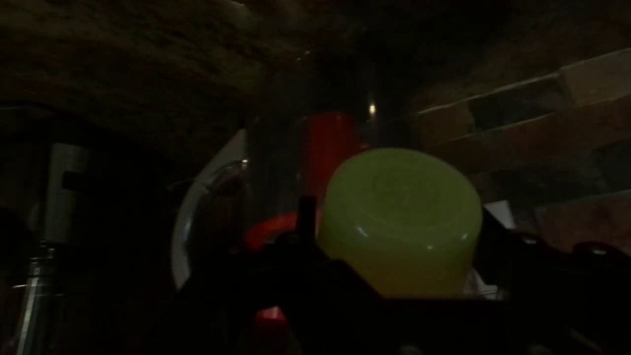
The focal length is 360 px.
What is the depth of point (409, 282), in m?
0.12
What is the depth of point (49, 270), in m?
0.43
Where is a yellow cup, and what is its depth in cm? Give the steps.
Position in the image: (401, 197)
Endpoints: (323, 203), (475, 243)
Apparent size = √((475 - 323)² + (243 - 203)²) = 157 px
Real size ≈ 5.3 cm
Depth = focal length × real size / apparent size = 360 × 5.3 / 157 = 12.2 cm
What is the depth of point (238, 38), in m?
0.34
